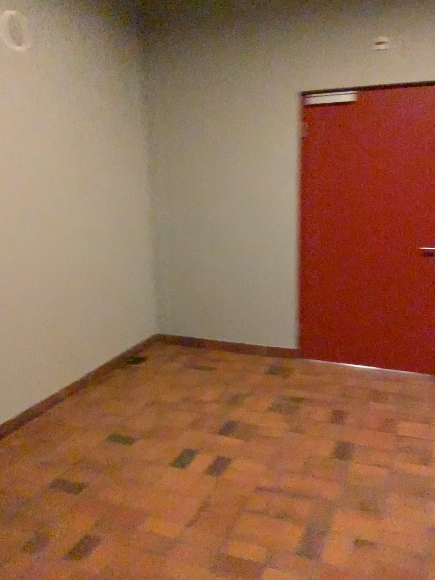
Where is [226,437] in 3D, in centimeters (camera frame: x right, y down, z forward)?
(5, 90, 313)

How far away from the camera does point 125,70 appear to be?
4.13 metres

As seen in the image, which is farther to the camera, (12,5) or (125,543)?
(12,5)

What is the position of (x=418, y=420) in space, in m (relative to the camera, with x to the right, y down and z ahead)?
(1.30, 0.85, 3.34)

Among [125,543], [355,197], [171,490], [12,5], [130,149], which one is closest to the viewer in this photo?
[125,543]

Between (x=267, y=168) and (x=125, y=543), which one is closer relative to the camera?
(x=125, y=543)

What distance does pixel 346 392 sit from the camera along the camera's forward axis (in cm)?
374

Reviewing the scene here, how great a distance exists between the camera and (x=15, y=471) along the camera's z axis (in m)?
2.81

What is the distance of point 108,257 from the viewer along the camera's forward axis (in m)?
4.08

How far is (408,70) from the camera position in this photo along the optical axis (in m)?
3.63

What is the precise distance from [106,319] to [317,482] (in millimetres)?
2179

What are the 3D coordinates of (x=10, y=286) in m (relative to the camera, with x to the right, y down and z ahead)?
(-1.28, -0.02, 3.14)

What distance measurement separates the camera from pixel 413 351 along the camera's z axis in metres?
4.10

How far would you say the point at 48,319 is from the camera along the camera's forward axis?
3.50 m

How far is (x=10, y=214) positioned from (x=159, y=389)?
163cm

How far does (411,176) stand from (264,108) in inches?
49.3

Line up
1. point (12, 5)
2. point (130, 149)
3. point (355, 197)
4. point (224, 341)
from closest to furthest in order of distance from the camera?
point (12, 5) → point (355, 197) → point (130, 149) → point (224, 341)

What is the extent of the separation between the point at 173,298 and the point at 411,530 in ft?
9.55

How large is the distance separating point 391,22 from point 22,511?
151 inches

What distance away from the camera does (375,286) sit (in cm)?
408

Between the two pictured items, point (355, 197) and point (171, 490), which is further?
point (355, 197)

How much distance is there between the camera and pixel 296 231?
4194 mm

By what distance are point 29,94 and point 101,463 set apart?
229 cm
